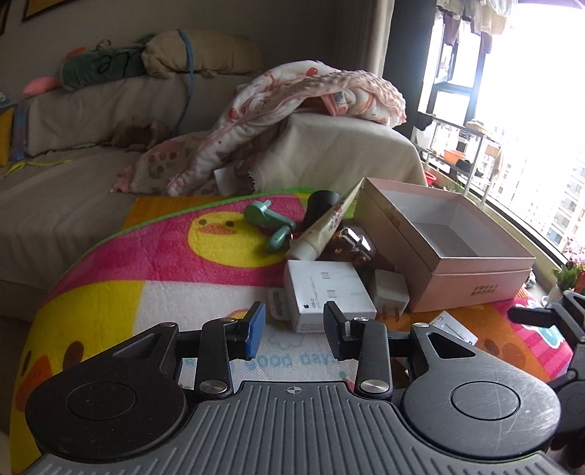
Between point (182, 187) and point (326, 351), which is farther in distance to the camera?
point (182, 187)

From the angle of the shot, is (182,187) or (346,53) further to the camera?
(346,53)

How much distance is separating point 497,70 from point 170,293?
299.4 cm

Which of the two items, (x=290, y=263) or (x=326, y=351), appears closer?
(x=326, y=351)

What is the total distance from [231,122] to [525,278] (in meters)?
0.54

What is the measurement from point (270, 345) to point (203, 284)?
8.5cm

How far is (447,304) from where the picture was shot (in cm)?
25.3

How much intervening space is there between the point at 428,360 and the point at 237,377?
5.50 inches

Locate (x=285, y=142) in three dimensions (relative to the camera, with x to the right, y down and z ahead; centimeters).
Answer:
(-1.1, -15.7, 41.8)

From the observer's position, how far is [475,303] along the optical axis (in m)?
0.27

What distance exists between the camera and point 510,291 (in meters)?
0.27

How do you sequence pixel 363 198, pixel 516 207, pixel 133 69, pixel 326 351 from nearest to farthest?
pixel 326 351
pixel 363 198
pixel 133 69
pixel 516 207

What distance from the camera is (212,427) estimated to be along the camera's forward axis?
1.79 inches

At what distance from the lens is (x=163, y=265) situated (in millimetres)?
249

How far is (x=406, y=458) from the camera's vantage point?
3.6 centimetres

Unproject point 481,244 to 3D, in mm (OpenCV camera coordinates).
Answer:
(300, 7, 361)

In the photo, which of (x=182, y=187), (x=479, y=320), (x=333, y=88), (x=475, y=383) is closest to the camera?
(x=475, y=383)

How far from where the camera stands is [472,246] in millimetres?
382

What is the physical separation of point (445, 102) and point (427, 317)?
3.16 meters

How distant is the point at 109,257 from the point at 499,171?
247.4cm

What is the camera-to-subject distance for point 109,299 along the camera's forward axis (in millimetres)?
197

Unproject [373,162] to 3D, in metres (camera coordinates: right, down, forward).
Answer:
(0.148, -0.144, 0.472)

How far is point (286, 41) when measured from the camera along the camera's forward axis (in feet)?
3.13
